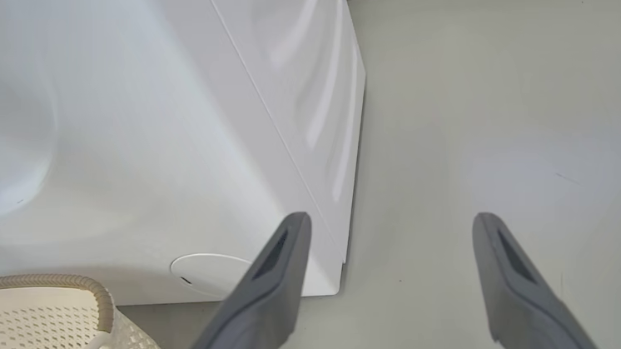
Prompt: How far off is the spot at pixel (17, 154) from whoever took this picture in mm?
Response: 351

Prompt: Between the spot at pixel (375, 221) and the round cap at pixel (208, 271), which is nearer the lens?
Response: round cap at pixel (208, 271)

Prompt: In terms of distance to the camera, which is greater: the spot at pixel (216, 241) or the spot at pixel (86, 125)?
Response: spot at pixel (216, 241)

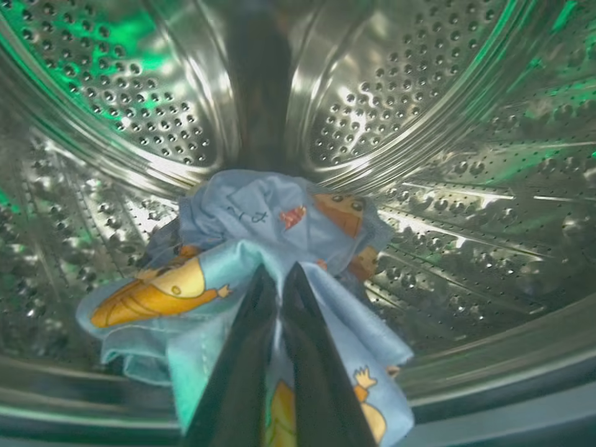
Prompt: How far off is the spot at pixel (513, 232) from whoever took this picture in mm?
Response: 257

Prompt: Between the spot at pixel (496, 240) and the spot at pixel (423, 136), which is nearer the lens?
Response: spot at pixel (496, 240)

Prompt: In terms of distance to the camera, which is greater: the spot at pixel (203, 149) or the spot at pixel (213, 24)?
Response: spot at pixel (203, 149)

